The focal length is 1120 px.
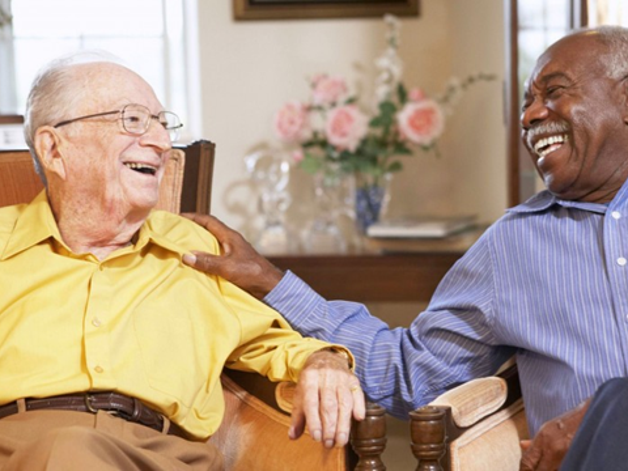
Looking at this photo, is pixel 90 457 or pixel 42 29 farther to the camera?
pixel 42 29

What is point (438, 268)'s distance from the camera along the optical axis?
3.66 metres

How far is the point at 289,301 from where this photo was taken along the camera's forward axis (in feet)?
7.05

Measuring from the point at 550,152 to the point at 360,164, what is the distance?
6.75 ft

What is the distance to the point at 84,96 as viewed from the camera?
1948 mm

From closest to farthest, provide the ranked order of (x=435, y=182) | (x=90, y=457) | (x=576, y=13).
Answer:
(x=90, y=457) → (x=576, y=13) → (x=435, y=182)

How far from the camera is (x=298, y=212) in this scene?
4.53m

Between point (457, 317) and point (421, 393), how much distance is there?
0.16 metres

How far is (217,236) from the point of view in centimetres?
216

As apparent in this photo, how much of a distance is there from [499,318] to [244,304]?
1.56ft

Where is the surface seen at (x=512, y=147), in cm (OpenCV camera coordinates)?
(61, -27, 342)

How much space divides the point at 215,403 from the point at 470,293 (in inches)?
21.0

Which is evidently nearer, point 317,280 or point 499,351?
point 499,351

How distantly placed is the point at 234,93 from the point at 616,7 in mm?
1909

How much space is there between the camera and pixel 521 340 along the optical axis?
205 cm

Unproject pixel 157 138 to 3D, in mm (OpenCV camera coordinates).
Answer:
(-274, -171, 1970)

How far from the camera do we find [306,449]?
1920 mm

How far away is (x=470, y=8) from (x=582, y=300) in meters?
2.32

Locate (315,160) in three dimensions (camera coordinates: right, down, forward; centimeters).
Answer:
(1, -28, 416)

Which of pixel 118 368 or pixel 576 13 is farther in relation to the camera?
pixel 576 13

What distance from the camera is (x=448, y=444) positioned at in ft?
6.11

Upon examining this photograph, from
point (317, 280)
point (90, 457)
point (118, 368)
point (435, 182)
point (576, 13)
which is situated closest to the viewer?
point (90, 457)

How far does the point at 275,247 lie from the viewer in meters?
4.03
